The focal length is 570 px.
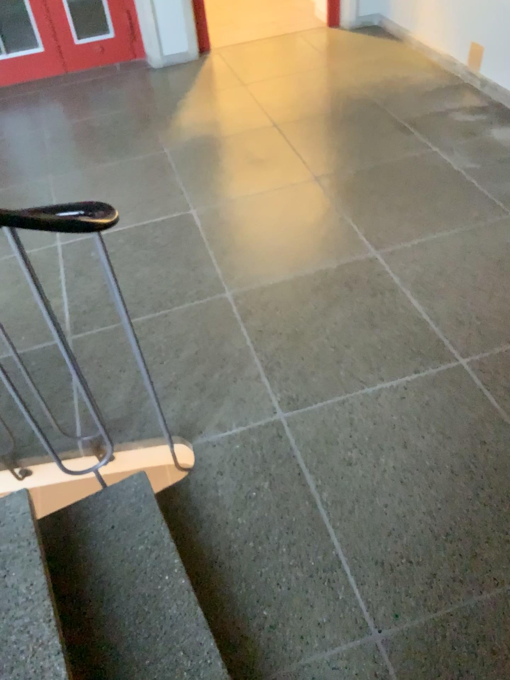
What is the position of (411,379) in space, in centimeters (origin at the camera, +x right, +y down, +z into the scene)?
(55, 16, 199)

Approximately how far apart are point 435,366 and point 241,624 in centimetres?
108

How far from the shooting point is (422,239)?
2.55m

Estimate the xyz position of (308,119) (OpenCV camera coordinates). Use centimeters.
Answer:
(34, -132, 352)

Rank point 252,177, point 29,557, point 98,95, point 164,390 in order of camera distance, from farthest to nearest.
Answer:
point 98,95 → point 252,177 → point 164,390 → point 29,557

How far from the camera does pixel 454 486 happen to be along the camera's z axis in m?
1.69

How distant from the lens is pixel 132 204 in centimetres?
298

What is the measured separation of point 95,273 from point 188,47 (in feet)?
8.53

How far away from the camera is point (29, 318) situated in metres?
2.47

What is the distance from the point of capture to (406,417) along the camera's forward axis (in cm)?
188

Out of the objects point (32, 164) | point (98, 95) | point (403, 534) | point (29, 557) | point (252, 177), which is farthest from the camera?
point (98, 95)

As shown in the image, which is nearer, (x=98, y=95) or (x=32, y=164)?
(x=32, y=164)

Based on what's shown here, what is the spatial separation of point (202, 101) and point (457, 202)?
198 cm

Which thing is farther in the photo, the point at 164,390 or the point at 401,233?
the point at 401,233

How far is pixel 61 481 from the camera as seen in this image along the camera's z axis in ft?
6.29

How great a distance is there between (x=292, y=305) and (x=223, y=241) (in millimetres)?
559

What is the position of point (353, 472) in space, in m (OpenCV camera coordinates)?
(0.31, 0.43, 1.75)

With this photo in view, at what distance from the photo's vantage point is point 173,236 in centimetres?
274

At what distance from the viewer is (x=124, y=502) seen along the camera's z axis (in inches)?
63.1

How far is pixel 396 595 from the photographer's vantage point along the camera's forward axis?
149 centimetres

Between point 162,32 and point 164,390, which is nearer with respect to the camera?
point 164,390

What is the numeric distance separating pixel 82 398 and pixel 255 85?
2.89m

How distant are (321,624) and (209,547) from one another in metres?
0.37
